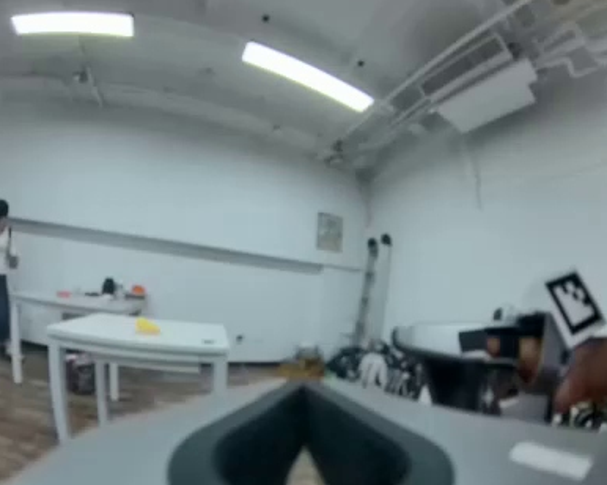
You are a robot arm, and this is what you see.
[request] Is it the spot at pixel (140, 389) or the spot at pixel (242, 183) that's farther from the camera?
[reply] spot at pixel (242, 183)
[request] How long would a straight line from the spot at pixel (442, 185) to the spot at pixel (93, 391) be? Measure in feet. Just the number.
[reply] 13.9
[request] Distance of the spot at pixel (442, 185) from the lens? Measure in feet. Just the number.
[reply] 9.0
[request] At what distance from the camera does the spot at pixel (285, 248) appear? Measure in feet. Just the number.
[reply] 10.5
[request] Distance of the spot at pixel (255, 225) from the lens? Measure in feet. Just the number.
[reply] 10.0
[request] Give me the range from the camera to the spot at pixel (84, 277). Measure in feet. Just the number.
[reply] 7.0
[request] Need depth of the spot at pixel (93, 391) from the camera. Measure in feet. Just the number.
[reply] 4.4
